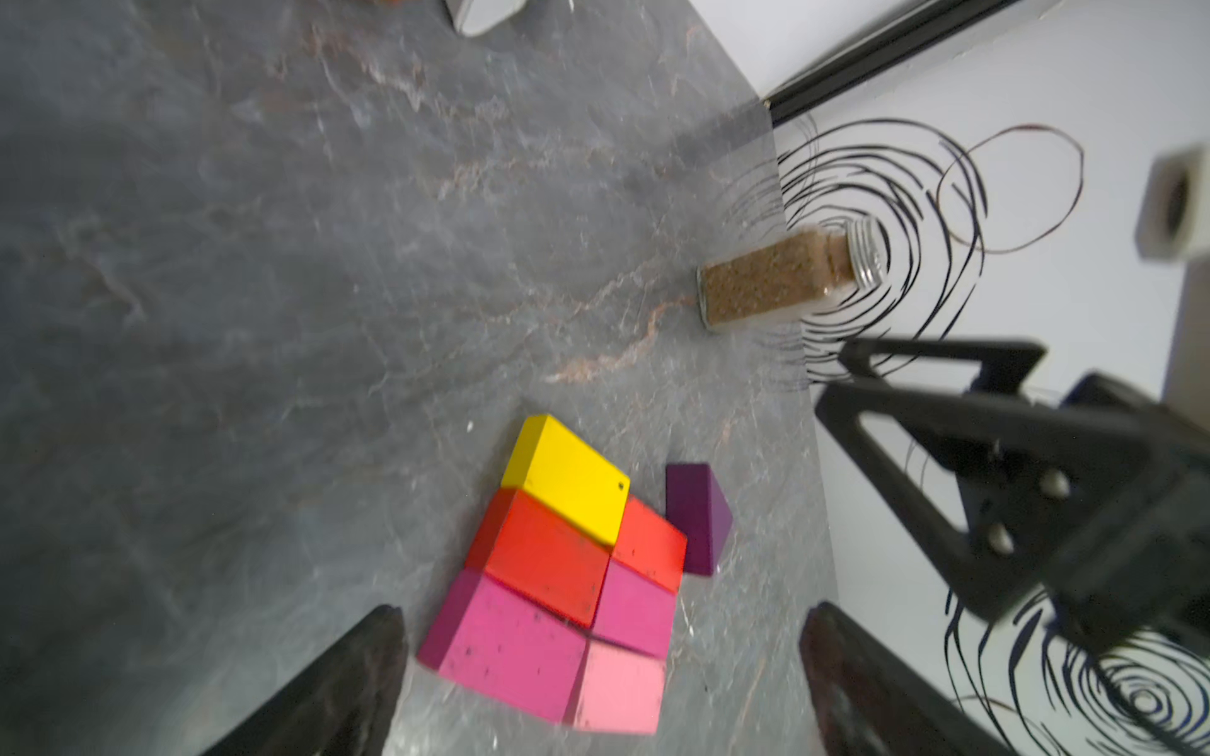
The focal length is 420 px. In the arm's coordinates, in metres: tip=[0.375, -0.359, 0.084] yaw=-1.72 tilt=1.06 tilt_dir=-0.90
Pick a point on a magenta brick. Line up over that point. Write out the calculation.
Magenta brick: pixel (498, 647)
Going straight down, the gripper lands at: (426, 578)
Gap right in the picture ≈ 0.019 m
Gap up in the picture ≈ -0.020 m
Picture right, in the arm's axes = (cos(yaw), sin(yaw)) = (cos(-1.72), sin(-1.72)) = (-0.149, -0.989)
Picture up, in the arm's axes = (-sin(yaw), cos(yaw)) = (0.989, -0.149)
Move = gap right × picture right + gap up × picture up = 0.019 × (-0.149, -0.989) + (-0.020) × (0.989, -0.149) = (-0.023, -0.016) m
New position = tip + move = (0.375, -0.359) + (-0.023, -0.016) = (0.352, -0.375) m
Distance to move = √((-0.023)² + (-0.016)²) = 0.028 m
Lined up before moving (within 0.02 m)? 0.028 ≥ 0.02, so no
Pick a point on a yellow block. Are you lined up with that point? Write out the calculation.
Yellow block: pixel (556, 468)
Going straight down, the gripper lands at: (426, 578)
Gap right in the picture ≈ 0.044 m
Gap up in the picture ≈ 0.035 m
Picture right, in the arm's axes = (cos(yaw), sin(yaw)) = (cos(-1.72), sin(-1.72)) = (-0.149, -0.989)
Picture up, in the arm's axes = (-sin(yaw), cos(yaw)) = (0.989, -0.149)
Move = gap right × picture right + gap up × picture up = 0.044 × (-0.149, -0.989) + 0.035 × (0.989, -0.149) = (0.028, -0.049) m
New position = tip + move = (0.375, -0.359) + (0.028, -0.049) = (0.403, -0.408) m
Distance to move = √(0.028² + (-0.049)²) = 0.056 m
Lined up (within 0.02 m)? 0.056 ≥ 0.02, so no
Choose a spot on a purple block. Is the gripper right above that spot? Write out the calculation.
Purple block: pixel (699, 513)
Going straight down, the gripper lands at: (426, 578)
Gap right in the picture ≈ 0.148 m
Gap up in the picture ≈ 0.013 m
Picture right, in the arm's axes = (cos(yaw), sin(yaw)) = (cos(-1.72), sin(-1.72)) = (-0.149, -0.989)
Picture up, in the arm's axes = (-sin(yaw), cos(yaw)) = (0.989, -0.149)
Move = gap right × picture right + gap up × picture up = 0.148 × (-0.149, -0.989) + 0.013 × (0.989, -0.149) = (-0.009, -0.148) m
New position = tip + move = (0.375, -0.359) + (-0.009, -0.148) = (0.366, -0.507) m
Distance to move = √((-0.009)² + (-0.148)²) = 0.148 m
Lined up (within 0.02 m)? 0.148 ≥ 0.02, so no
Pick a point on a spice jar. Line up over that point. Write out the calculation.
Spice jar: pixel (766, 287)
Going straight down, the gripper lands at: (426, 578)
Gap right in the picture ≈ 0.200 m
Gap up in the picture ≈ 0.150 m
Picture right, in the arm's axes = (cos(yaw), sin(yaw)) = (cos(-1.72), sin(-1.72)) = (-0.149, -0.989)
Picture up, in the arm's axes = (-sin(yaw), cos(yaw)) = (0.989, -0.149)
Move = gap right × picture right + gap up × picture up = 0.200 × (-0.149, -0.989) + 0.150 × (0.989, -0.149) = (0.119, -0.220) m
New position = tip + move = (0.375, -0.359) + (0.119, -0.220) = (0.494, -0.579) m
Distance to move = √(0.119² + (-0.220)²) = 0.250 m
Lined up before moving (within 0.02 m)? 0.250 ≥ 0.02, so no
